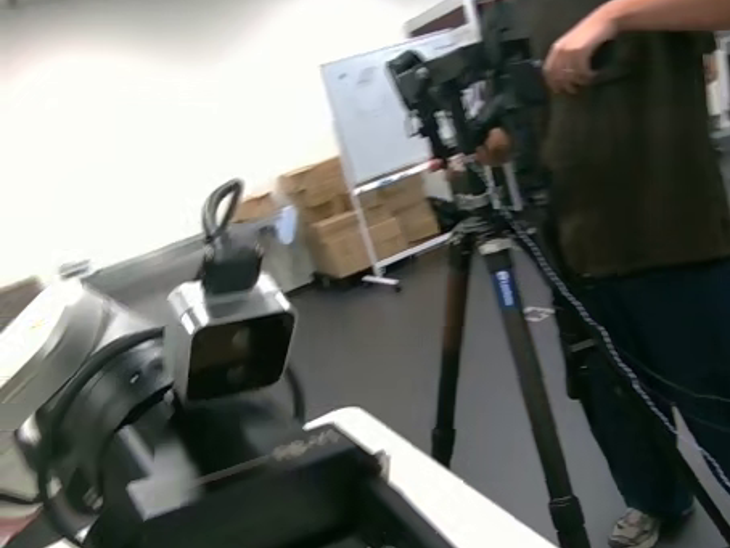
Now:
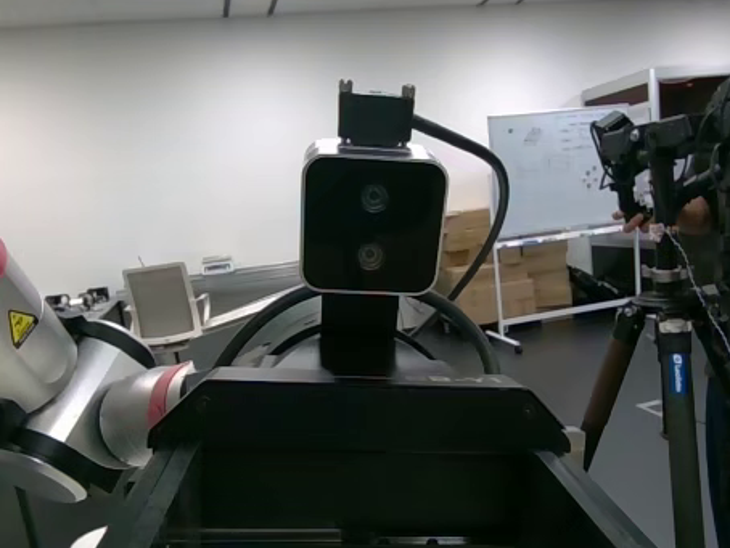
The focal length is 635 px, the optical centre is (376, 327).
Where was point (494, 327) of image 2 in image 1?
[370, 271]
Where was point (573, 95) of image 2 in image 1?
[397, 28]
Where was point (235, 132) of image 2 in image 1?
[58, 127]
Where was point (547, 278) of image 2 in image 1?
[411, 213]
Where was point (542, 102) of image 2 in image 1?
[369, 40]
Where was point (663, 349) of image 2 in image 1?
[489, 268]
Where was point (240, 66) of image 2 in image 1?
[45, 55]
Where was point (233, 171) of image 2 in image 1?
[67, 169]
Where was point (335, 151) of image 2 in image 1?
moved
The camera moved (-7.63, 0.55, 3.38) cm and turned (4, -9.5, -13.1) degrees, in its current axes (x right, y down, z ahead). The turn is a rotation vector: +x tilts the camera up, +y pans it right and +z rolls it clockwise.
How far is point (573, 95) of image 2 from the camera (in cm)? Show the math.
Match in image 1: (397, 28)
Lens distortion: small
With the camera's turn undone = (397, 28) rotated by (-4, 9.5, 13.1) degrees = (564, 97)
Shift in x = 564 - 573 = -9 px, too small to triangulate
Estimated depth: about 575.9 cm
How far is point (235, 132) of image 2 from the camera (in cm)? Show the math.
Match in image 1: (58, 127)
Lens distortion: small
With the camera's turn undone = (58, 127) rotated by (-4, 9.5, 13.1) degrees = (228, 135)
Shift in x = 228 - 235 = -7 px, too small to triangulate
Estimated depth: about 513.5 cm
